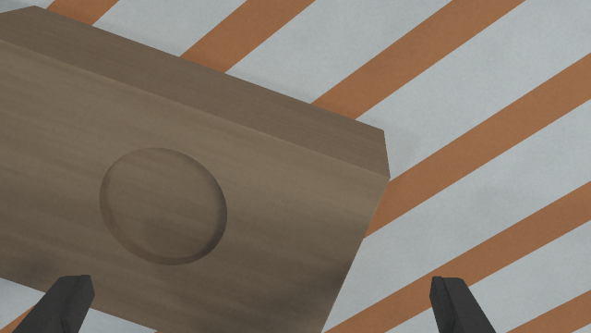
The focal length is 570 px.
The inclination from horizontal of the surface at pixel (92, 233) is 0 deg.
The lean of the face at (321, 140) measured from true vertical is 0 deg.
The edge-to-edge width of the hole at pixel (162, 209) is 3.9 centimeters.
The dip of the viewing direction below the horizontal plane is 67 deg.
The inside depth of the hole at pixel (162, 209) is 0.5 centimeters.
